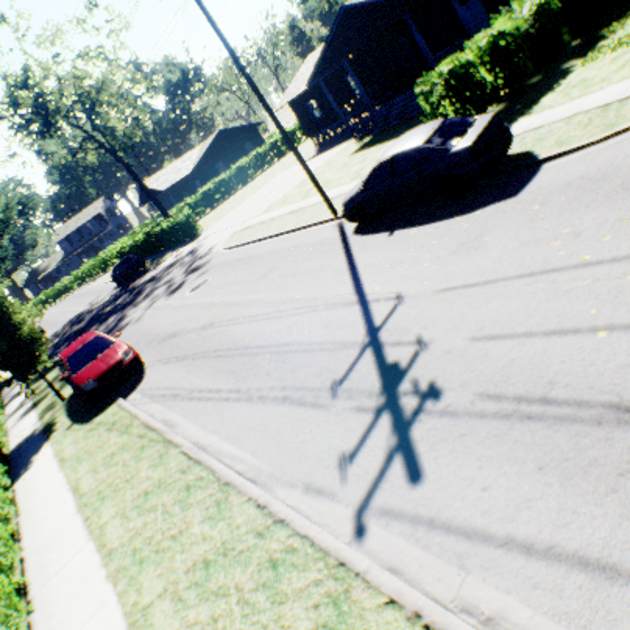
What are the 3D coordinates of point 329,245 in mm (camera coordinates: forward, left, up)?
(14769, -394, 2134)

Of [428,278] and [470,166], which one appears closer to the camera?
[428,278]

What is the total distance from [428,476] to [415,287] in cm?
436

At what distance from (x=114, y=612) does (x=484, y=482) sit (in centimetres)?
478

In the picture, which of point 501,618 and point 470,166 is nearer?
point 501,618

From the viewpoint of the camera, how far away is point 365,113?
31.2 metres

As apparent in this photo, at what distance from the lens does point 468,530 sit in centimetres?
492

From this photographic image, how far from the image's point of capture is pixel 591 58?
49.8 feet

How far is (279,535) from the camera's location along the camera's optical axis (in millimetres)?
5992

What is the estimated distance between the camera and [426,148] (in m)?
11.5

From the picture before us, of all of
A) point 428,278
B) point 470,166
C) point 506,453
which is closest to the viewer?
point 506,453

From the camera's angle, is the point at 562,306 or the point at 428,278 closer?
the point at 562,306

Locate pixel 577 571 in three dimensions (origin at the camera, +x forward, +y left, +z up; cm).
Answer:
(418, -190, -184)

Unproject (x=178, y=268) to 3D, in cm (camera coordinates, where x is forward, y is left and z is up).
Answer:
(2829, 800, 278)

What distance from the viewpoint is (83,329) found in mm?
30231

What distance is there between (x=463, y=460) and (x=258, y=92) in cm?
1320

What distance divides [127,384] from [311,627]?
11.5 m

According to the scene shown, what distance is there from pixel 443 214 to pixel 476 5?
68.1 ft

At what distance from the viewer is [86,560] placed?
309 inches

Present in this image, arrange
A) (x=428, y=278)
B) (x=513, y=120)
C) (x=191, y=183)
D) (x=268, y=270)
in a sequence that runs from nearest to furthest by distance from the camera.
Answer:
1. (x=428, y=278)
2. (x=513, y=120)
3. (x=268, y=270)
4. (x=191, y=183)

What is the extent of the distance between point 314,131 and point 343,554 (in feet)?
128

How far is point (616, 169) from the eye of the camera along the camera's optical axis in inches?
344

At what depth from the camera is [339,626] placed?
4718 millimetres
